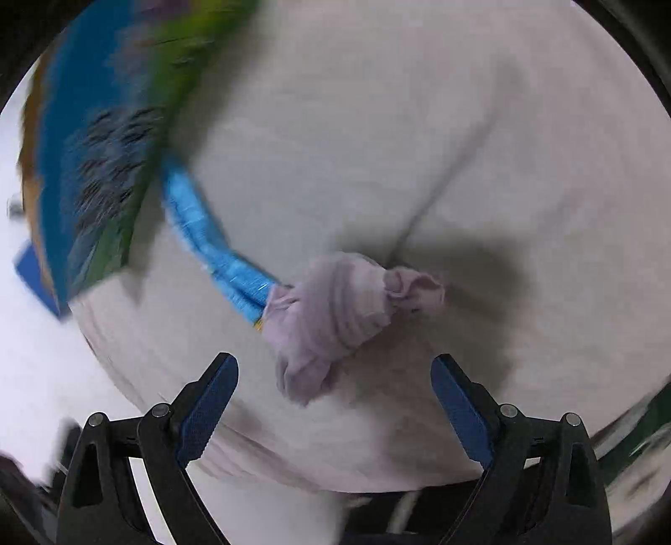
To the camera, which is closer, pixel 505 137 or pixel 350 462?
pixel 505 137

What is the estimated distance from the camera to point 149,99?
100 mm

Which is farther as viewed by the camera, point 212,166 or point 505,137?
point 212,166

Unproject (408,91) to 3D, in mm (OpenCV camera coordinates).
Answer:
(36, -96, 99)

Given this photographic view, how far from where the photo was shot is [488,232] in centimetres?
11.7

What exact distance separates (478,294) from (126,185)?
0.265 meters

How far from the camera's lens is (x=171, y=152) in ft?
0.509

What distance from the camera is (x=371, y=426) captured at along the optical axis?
0.210 meters

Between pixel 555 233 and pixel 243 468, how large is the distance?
57.4cm

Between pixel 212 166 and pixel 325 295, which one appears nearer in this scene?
pixel 325 295

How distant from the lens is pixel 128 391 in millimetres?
504

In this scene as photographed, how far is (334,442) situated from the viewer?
0.243m

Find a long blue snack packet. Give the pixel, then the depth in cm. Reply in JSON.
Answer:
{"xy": [209, 247], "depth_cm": 16.5}

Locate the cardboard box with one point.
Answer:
(97, 159)

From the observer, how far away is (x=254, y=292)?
16.8 centimetres

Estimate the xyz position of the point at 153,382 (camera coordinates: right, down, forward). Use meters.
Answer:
(-0.355, 0.194, 0.386)

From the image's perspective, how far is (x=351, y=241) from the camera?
0.145m

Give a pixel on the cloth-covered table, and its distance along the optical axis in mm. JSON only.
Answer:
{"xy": [419, 146], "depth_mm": 111}

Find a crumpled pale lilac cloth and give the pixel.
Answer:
(335,310)

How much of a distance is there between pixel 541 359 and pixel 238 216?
0.230 meters

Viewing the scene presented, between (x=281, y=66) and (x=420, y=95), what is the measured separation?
0.269 feet
